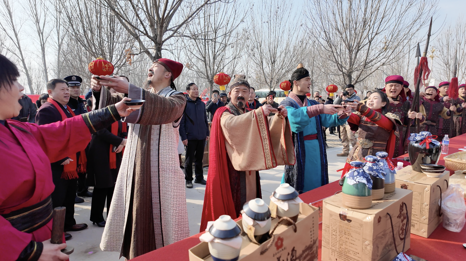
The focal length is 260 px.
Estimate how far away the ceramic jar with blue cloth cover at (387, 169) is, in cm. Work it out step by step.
Opposite edges: (382, 151), (392, 192)
Real span ≈ 20.6 cm
Span in pixels = √((392 − 382)² + (192 − 151)²) = 42 px
Distance = focal length × real span ÷ span in pixels = 260 × 20.6 ÷ 42 = 127.5 cm
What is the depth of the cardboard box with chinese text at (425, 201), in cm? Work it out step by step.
Opposite edges: (422, 172), (422, 236)
Real span ≈ 34.5 cm
Span in pixels = 236 − 172 = 64 px
Distance = focal length × real span ÷ span in pixels = 260 × 34.5 ÷ 64 = 140.2 cm
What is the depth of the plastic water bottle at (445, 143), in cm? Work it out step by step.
Opposite edges: (446, 134), (444, 154)
Real span ≈ 25.3 cm
Span in pixels = √((446 − 444)² + (154 − 134)²) = 20 px
Distance = focal length × real span ÷ span in pixels = 260 × 25.3 ÷ 20 = 328.9 cm
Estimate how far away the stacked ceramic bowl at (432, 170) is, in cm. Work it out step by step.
Opposite edges: (420, 165), (445, 168)
Real span ≈ 15.3 cm
Span in pixels = √((445 − 420)² + (168 − 165)²) = 25 px
Distance = focal length × real span ÷ span in pixels = 260 × 15.3 ÷ 25 = 159.1 cm
